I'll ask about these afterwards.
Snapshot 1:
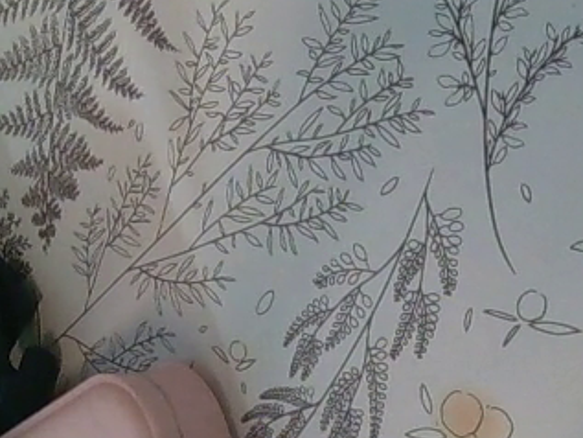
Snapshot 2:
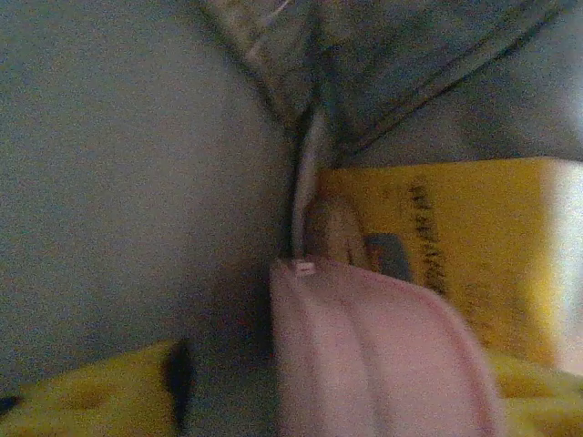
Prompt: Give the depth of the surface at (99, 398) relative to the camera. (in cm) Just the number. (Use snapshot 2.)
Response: 7.0

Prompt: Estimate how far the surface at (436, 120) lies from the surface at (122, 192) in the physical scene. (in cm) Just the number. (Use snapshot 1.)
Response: 10.7

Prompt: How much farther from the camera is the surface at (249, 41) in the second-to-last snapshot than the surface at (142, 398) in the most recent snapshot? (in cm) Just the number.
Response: 13.3

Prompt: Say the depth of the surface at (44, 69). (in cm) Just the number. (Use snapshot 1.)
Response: 25.3

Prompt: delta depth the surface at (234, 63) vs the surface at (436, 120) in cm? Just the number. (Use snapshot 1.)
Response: 4.0

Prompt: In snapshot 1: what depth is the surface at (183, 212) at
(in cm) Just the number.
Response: 21.1

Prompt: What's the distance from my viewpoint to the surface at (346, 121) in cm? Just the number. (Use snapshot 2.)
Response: 24.6

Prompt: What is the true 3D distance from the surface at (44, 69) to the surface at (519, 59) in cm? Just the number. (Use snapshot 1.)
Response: 16.4

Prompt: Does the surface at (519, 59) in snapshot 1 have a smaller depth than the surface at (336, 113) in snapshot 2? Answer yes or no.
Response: Yes

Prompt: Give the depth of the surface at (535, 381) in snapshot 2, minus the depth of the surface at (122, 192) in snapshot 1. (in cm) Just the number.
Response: -16.1

